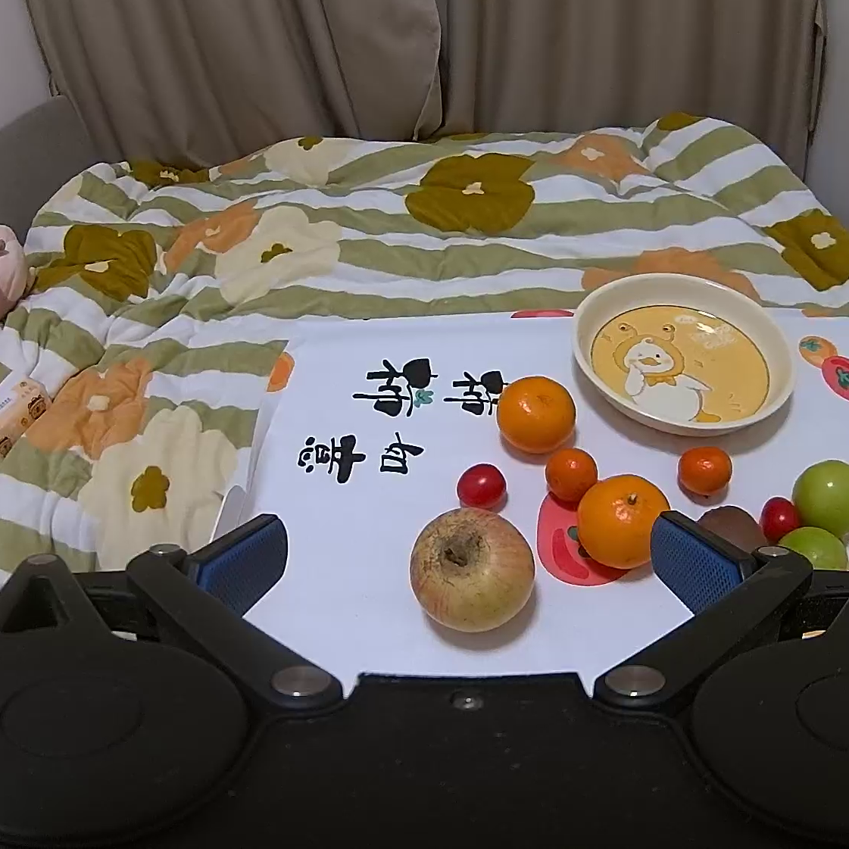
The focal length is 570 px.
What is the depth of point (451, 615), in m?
0.294
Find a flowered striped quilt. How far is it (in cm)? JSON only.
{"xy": [341, 242], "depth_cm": 99.0}
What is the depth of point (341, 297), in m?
0.912
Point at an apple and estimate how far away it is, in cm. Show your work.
Position in the image: (472, 569)
Opposite edges: (437, 517), (505, 624)
Size in the image = sqrt((505 - 437)^2 + (624 - 517)^2) = 127 px
Physical size: about 7.3 cm
Distance from the camera = focal length * physical size / size in the image = 570 * 7.3 / 127 = 32.8 cm
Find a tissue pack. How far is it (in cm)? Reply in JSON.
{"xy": [7, 413], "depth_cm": 66.5}
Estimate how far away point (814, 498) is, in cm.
32.7
